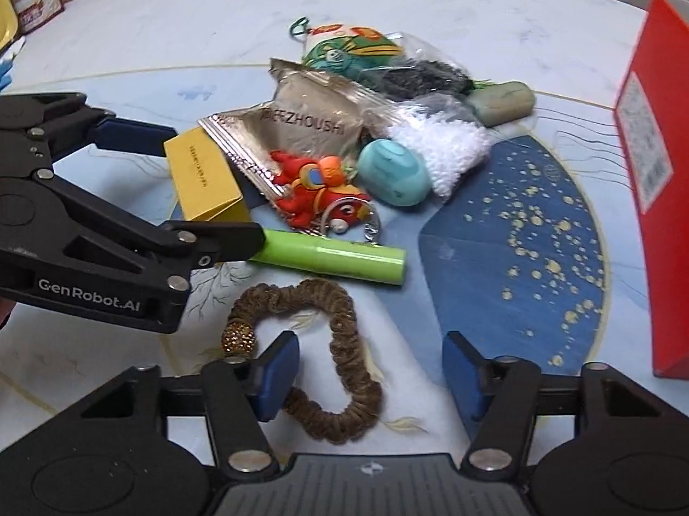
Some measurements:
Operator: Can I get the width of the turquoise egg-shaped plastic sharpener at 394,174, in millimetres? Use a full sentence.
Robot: A gripper closing on the turquoise egg-shaped plastic sharpener at 394,174 needs an opening of about 39 millimetres.
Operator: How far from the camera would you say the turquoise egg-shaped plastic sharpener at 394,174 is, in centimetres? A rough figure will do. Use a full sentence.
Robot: The turquoise egg-shaped plastic sharpener at 394,174 has a depth from the camera of 20 centimetres.
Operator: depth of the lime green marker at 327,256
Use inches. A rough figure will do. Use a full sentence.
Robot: The lime green marker at 327,256 appears at a camera distance of 7 inches.
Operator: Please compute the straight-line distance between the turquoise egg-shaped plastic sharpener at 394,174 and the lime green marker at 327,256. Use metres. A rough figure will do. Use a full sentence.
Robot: Measured point to point, the turquoise egg-shaped plastic sharpener at 394,174 and the lime green marker at 327,256 are 0.05 metres apart.
